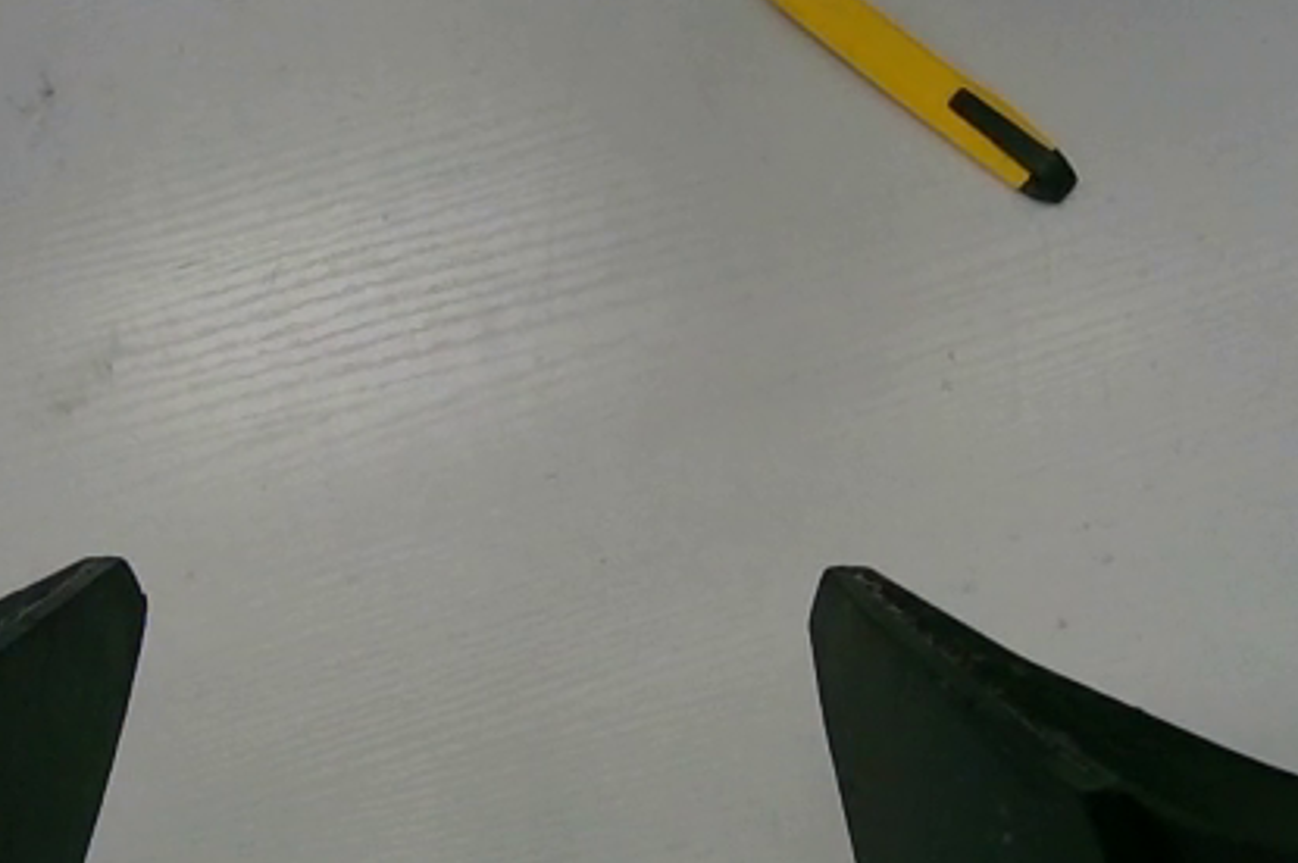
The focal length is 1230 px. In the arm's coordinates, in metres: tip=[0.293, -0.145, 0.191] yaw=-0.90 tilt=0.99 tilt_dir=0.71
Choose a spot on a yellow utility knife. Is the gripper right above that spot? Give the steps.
Yellow utility knife: at (914, 73)
Spot straight below the gripper: (541, 586)
Error right in the image ~ 0.098 m
Error up in the image ~ 0.133 m
Image right, in the arm's axes = (cos(yaw), sin(yaw)) = (cos(-0.90), sin(-0.90)) = (0.622, -0.783)
Image up, in the arm's axes = (-sin(yaw), cos(yaw)) = (0.783, 0.622)
Move = error right * image right + error up * image up = 0.098 * (0.622, -0.783) + 0.133 * (0.783, 0.622) = (0.165, 0.006) m
Target = tip + move = (0.293, -0.145) + (0.165, 0.006) = (0.458, -0.139) m
Length of the move = sqrt(0.165**2 + 0.006**2) = 0.165 m
Lined up (within 0.02 m)? 0.165 >= 0.02, so no
